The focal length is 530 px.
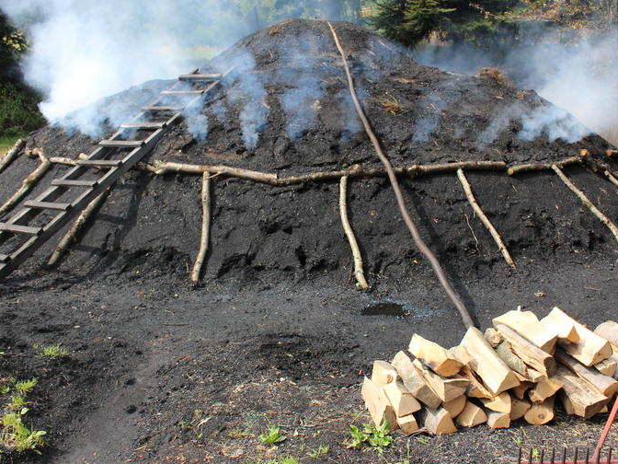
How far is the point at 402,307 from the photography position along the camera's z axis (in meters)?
5.31

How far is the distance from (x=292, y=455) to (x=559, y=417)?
5.62 feet

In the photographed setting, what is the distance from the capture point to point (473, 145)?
23.0 ft

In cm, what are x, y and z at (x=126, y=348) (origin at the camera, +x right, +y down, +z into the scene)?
(-152, 97, 447)

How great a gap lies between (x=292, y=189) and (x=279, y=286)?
1.27 metres

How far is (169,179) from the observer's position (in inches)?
260

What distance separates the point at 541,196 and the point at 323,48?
4217 millimetres

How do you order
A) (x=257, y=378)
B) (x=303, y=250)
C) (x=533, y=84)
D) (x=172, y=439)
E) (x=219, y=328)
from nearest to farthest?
(x=172, y=439), (x=257, y=378), (x=219, y=328), (x=303, y=250), (x=533, y=84)

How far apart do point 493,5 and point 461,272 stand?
1039 cm

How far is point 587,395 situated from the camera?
3216mm

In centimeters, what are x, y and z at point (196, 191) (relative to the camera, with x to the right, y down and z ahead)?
(-137, -49, 642)

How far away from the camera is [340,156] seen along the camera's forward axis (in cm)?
656

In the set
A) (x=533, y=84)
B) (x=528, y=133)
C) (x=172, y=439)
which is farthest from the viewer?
(x=533, y=84)

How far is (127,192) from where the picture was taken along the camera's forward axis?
21.7 ft

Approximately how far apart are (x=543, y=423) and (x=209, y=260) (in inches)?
150

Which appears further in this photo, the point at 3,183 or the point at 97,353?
the point at 3,183

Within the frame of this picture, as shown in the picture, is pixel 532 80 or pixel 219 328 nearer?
pixel 219 328

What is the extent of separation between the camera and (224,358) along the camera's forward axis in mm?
4249

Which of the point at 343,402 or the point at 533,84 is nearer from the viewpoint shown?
the point at 343,402

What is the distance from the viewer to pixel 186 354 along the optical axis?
14.3ft

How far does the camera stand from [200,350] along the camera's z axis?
4.41 m

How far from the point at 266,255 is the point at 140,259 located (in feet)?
4.77

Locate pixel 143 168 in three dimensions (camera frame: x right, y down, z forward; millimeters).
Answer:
(-2093, -803, 6717)
